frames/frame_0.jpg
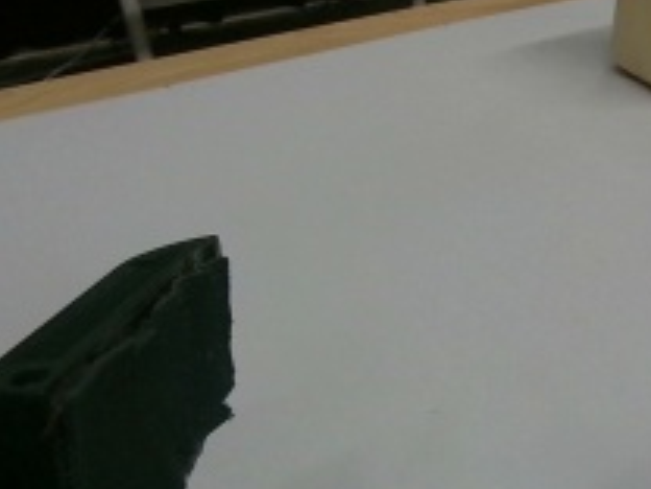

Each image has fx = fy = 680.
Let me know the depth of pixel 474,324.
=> 0.247 meters
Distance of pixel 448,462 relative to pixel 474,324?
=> 0.060 meters
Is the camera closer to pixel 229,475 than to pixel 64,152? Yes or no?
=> yes
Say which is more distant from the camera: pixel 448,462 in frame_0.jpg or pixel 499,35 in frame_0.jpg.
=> pixel 499,35 in frame_0.jpg
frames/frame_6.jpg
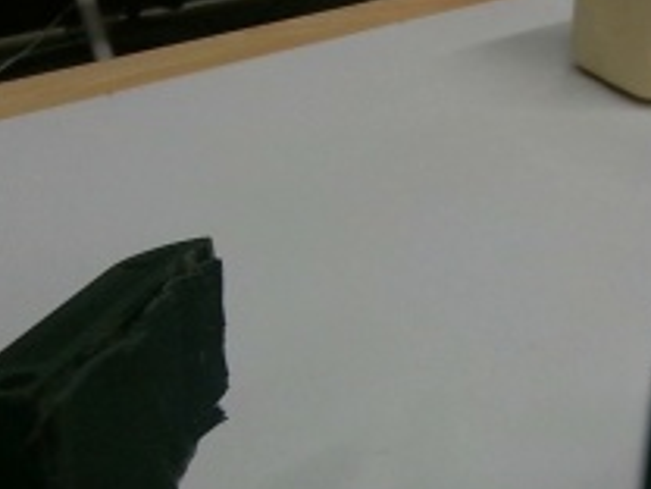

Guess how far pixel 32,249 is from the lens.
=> 0.308 meters
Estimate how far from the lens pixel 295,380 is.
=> 0.238 meters
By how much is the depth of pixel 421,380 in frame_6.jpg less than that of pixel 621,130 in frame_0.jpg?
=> 0.119 meters
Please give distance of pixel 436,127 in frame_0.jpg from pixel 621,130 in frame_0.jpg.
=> 0.102 meters
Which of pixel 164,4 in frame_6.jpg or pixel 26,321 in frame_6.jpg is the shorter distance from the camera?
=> pixel 26,321 in frame_6.jpg
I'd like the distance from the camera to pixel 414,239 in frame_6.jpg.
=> 0.292 meters
